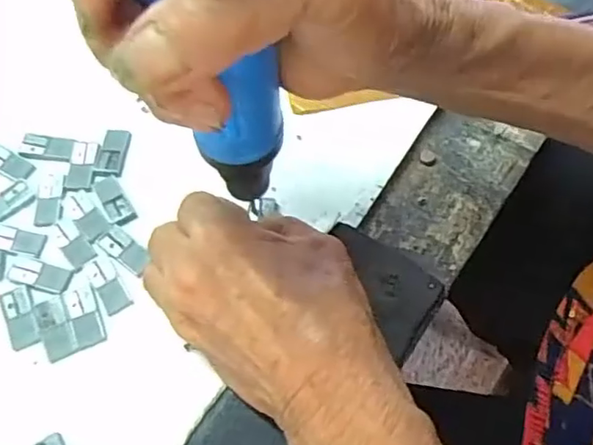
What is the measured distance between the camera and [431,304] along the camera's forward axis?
0.827ft

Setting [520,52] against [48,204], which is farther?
[48,204]

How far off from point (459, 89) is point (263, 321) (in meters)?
0.10

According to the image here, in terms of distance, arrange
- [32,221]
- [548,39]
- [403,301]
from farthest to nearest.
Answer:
[32,221] > [403,301] > [548,39]

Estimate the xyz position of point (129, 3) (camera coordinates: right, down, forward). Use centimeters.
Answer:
(-4.4, -5.7, 15.3)

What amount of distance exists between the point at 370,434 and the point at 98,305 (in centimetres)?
14.1

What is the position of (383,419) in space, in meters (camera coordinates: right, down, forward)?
(0.027, 0.062, 0.185)

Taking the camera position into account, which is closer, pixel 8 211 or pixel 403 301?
pixel 403 301

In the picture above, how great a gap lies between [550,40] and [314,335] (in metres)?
0.13

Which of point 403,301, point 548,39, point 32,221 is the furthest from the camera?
point 32,221

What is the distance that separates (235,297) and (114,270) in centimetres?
9.6

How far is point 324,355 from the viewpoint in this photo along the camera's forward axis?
0.19 m

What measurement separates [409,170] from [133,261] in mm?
143

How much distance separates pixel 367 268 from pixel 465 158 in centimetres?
8.8

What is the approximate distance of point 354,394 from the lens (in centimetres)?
19.0

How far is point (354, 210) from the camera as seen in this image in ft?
0.93

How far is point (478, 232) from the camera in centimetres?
28.2

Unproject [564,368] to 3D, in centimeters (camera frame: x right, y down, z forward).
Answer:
(14.5, 7.9, 31.7)

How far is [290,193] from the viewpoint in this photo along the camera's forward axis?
0.960 feet

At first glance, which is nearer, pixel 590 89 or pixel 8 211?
pixel 590 89

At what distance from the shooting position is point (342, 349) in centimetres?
19.3

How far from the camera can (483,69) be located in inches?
7.87

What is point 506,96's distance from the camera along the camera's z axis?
0.21 meters
